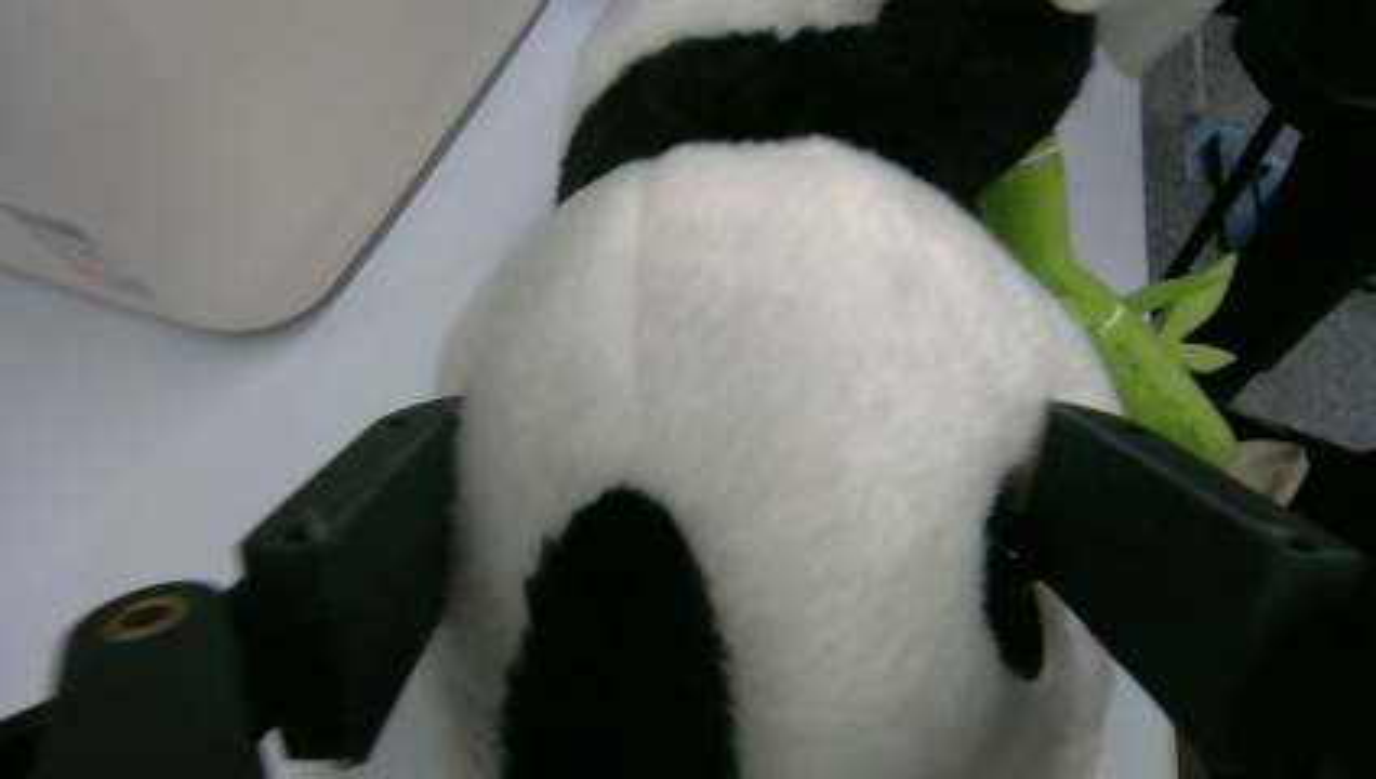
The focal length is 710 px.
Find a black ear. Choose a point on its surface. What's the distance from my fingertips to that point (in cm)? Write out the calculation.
Where the fingertips would meet: at (748, 436), depth ≈ 11.4 cm
Black ear: at (618, 699), depth ≈ 8.0 cm
Ahead = object depth - fingertip depth = 8.0 - 11.4 = -3.4 cm
Right of the fingertips ≈ -1.8 cm
Down from the fingertips ≈ 2.8 cm
Straight-line distance = √(ahead² + right² + down²) = √((-3.4)² + (-1.8)² + 2.8²) = 4.8 cm
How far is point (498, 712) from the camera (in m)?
0.087
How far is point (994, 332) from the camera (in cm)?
9.5
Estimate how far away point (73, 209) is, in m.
0.170
